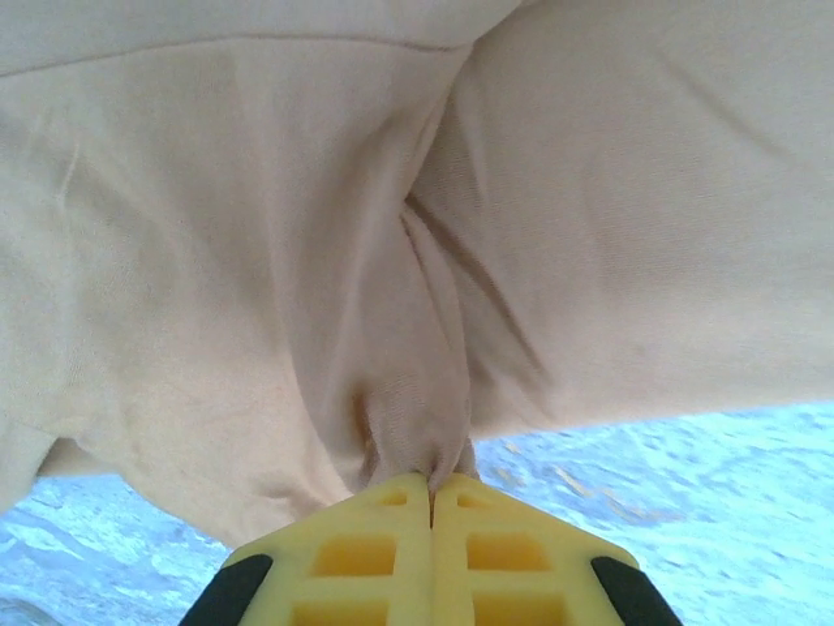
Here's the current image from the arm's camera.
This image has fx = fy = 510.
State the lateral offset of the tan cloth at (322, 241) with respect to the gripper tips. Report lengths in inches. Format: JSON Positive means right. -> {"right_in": -0.8}
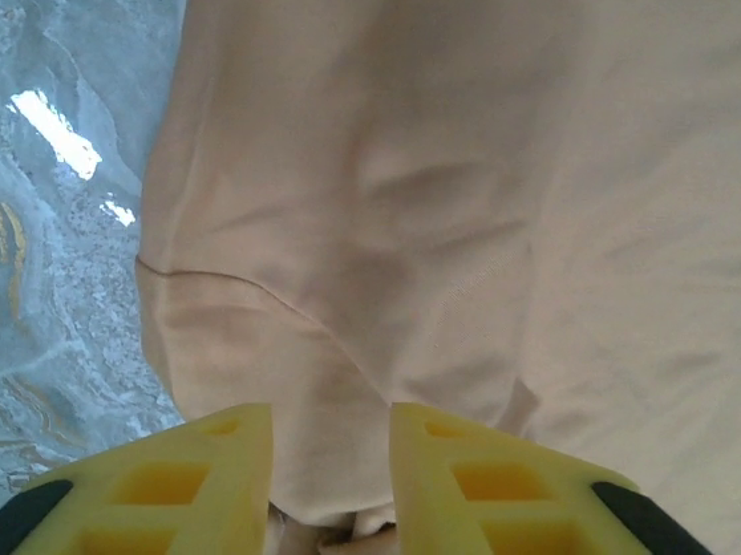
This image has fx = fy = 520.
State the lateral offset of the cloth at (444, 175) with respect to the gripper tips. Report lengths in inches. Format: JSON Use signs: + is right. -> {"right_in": 1.0}
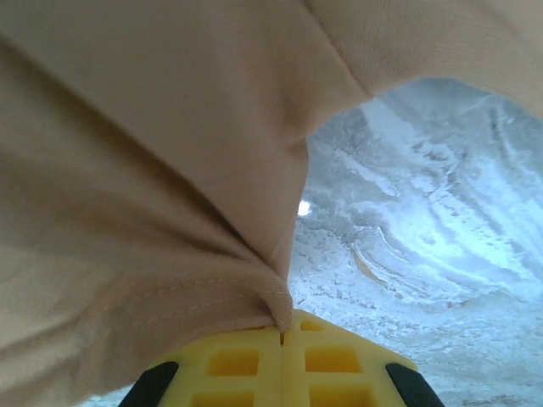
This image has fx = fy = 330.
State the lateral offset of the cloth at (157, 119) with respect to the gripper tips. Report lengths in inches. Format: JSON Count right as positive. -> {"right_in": -1.0}
